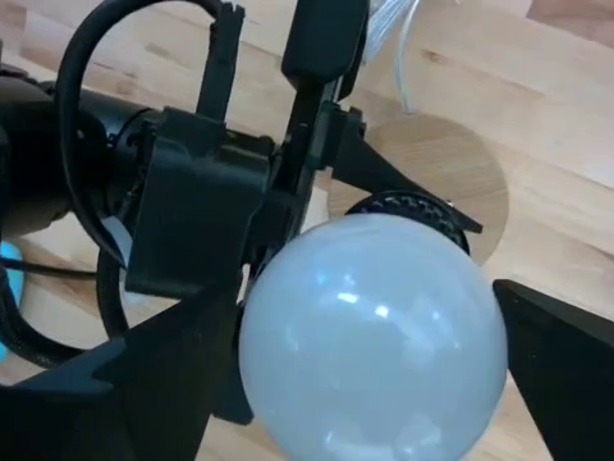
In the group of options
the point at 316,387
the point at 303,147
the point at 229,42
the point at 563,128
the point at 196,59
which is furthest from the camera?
the point at 196,59

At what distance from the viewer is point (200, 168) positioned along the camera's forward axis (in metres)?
0.119

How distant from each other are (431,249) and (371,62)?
29.8cm

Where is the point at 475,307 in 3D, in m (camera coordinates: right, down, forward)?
(0.035, 0.016, 0.085)

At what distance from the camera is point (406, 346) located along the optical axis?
82 millimetres

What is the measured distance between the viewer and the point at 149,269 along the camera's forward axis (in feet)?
0.405

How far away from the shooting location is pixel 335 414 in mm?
86

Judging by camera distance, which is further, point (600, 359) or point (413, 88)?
point (413, 88)

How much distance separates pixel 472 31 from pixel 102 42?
34.3cm

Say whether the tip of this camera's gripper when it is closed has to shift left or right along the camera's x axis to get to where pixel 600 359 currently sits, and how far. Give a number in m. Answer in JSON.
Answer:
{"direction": "right", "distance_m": 0.030}

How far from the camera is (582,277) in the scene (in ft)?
1.071

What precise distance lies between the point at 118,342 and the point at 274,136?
0.328 metres

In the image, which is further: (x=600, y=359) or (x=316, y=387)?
(x=316, y=387)

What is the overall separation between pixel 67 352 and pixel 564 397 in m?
0.184

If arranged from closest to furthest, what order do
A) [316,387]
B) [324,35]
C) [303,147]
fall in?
[316,387]
[324,35]
[303,147]

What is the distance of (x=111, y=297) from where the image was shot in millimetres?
159

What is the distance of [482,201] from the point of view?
34.0 cm

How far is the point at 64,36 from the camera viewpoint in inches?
17.02

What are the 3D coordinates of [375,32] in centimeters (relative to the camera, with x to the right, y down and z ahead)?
(5.7, -16.2, 33.8)

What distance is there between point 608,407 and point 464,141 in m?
0.302

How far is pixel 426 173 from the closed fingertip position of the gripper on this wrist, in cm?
26.5

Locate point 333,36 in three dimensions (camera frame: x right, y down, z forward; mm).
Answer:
(10, -73, 157)

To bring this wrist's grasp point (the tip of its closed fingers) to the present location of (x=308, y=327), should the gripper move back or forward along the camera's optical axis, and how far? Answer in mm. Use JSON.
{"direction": "back", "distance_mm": 23}

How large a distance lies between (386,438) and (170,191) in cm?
8.4

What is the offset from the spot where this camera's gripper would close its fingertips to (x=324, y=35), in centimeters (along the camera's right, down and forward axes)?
(-1.2, -9.2, 4.8)

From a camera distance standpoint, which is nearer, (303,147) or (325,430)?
(325,430)

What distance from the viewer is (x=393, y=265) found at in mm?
85
